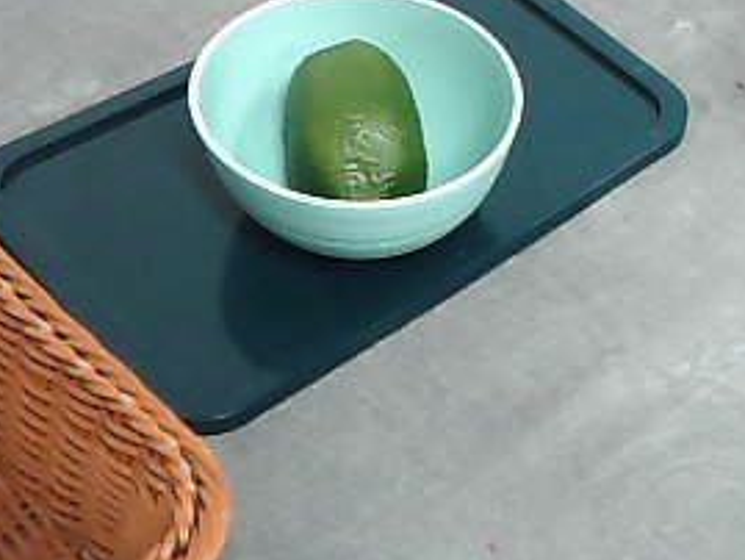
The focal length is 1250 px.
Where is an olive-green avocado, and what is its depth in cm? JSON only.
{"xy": [353, 126], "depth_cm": 46.0}
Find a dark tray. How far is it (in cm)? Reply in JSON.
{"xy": [128, 234], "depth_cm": 48.1}
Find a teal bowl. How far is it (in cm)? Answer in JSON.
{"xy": [461, 176], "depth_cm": 44.6}
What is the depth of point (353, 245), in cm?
45.5
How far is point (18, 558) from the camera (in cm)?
39.2
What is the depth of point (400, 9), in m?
0.495
